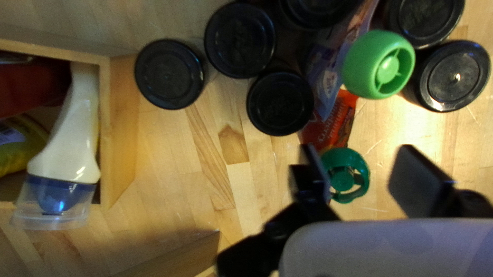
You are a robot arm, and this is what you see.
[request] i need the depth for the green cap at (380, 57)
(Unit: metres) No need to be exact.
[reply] 0.12 m
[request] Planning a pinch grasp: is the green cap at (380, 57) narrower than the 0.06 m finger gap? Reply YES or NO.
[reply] YES
